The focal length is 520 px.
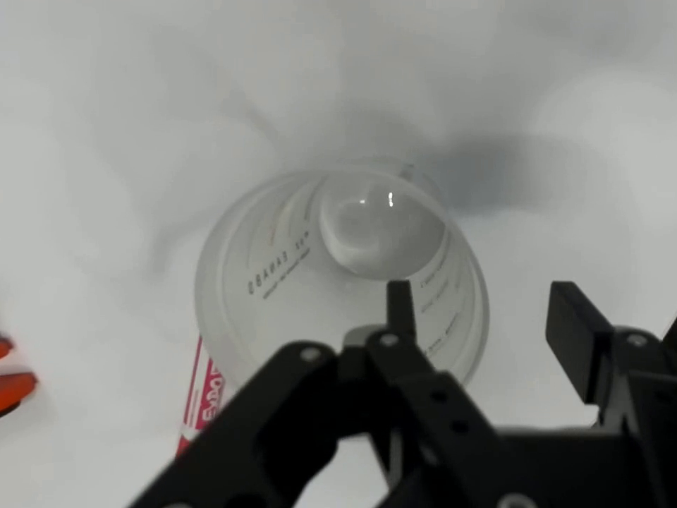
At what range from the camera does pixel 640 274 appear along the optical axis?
25.1cm

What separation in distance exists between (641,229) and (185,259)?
0.24 meters

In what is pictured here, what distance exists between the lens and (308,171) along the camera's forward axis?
0.26 m

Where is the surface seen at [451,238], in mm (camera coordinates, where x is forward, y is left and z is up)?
(253, -56, 8)

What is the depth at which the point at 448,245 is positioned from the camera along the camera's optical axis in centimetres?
25.4

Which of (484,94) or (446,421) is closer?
(446,421)

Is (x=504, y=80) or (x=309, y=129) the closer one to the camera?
(x=504, y=80)

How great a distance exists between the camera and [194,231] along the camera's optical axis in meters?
0.29

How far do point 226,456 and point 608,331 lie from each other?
9.6 cm

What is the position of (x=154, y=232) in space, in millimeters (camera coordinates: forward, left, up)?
(290, 99, 12)

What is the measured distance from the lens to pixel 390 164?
10.01 inches

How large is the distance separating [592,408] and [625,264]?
0.09 metres

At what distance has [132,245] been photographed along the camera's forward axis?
11.64 inches

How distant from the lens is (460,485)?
71 millimetres

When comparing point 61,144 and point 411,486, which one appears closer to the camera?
point 411,486

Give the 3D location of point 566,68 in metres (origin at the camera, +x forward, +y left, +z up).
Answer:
(0.225, -0.103, 0.084)

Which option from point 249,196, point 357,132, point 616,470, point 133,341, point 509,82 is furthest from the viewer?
point 133,341

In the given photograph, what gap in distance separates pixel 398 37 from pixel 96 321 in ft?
0.77

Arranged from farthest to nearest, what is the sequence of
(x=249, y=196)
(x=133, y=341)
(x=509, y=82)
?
(x=133, y=341), (x=249, y=196), (x=509, y=82)

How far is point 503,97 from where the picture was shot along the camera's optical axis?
23.4 centimetres

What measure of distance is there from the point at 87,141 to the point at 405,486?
0.26 m

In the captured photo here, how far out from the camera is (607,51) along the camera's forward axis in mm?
220

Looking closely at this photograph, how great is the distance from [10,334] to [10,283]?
3.5 cm
